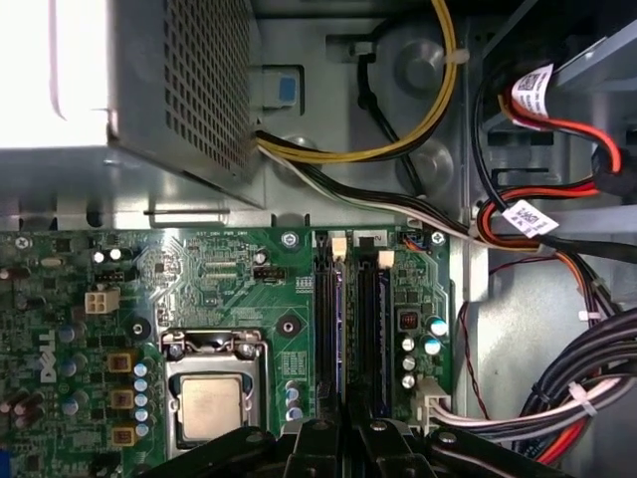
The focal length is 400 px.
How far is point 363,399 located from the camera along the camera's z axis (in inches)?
5.18

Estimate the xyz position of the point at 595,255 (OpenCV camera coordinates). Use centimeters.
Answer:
(9.5, 0.4, 13.4)

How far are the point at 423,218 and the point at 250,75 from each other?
101mm

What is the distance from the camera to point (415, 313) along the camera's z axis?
0.190m

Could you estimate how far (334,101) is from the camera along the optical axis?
203mm

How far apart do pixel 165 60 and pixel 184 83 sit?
0.036 ft

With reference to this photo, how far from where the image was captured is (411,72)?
0.202 meters

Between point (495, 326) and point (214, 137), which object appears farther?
point (495, 326)

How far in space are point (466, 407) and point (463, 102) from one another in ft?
0.513

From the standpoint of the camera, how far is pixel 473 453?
0.297ft

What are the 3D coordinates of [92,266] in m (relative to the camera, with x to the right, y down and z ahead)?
(-0.112, 0.011, 0.194)

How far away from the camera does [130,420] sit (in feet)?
0.633

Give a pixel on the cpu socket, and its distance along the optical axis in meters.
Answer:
[211, 403], 0.190 meters

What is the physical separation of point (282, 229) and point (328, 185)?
0.104 feet

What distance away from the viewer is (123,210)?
0.626 feet

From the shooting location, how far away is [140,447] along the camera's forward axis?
196mm

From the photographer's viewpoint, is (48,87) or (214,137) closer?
(48,87)

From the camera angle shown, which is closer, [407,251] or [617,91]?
[617,91]
